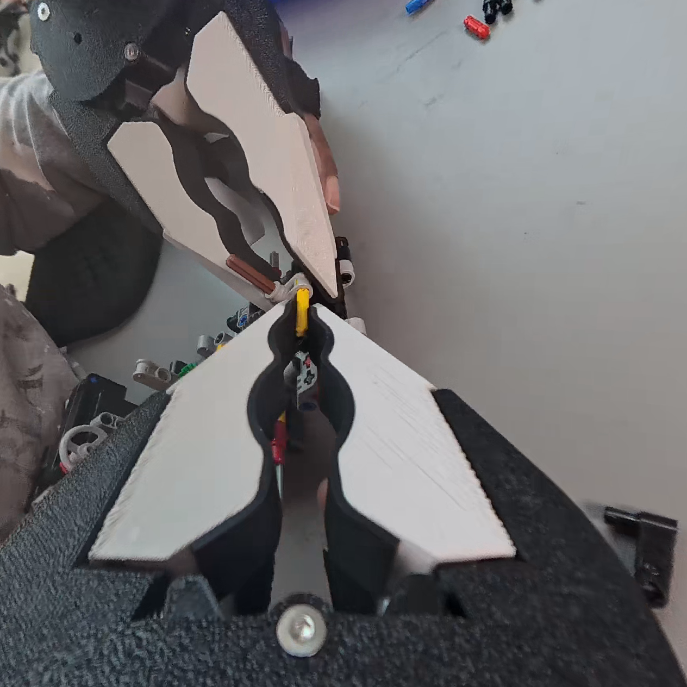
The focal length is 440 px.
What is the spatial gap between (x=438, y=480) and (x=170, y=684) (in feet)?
0.16

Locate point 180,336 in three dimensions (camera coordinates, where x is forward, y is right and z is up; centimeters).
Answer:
(26.9, -10.5, 0.4)

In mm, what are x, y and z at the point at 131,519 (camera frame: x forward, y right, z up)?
(65, -34, -28)

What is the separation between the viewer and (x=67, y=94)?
0.16 m

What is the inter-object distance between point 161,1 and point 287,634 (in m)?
0.18

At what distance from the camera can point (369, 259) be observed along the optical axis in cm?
20.9

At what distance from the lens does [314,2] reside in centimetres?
28.8

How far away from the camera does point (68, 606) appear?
54 millimetres

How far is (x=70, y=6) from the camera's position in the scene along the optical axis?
0.15 m

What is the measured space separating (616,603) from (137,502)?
0.231 ft

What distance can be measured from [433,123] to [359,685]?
218 millimetres

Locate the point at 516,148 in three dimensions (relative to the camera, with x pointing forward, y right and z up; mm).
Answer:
(186, 68, 79)

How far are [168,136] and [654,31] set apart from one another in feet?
0.59

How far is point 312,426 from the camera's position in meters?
0.20

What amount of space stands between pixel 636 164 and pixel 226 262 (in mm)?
146

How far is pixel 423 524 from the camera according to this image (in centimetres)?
6.9

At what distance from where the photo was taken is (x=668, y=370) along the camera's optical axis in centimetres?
14.0

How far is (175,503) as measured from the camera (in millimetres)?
69
